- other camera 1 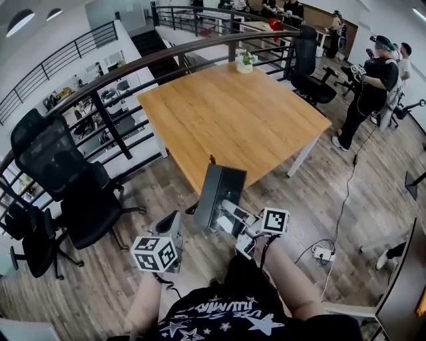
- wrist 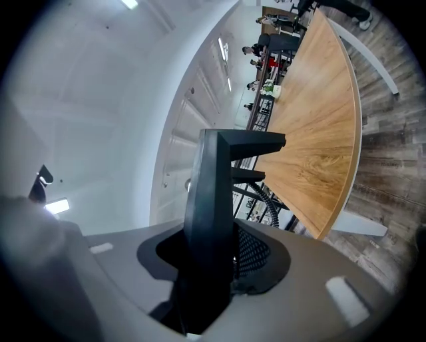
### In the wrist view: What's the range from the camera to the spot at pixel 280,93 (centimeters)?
73.9 centimetres.

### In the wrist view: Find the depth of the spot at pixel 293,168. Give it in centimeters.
32.9 centimetres.

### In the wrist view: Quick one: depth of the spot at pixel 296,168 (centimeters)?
30.7 centimetres.

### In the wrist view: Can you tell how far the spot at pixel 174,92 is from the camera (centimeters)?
122.5 centimetres.

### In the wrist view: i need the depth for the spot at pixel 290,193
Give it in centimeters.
29.7 centimetres.

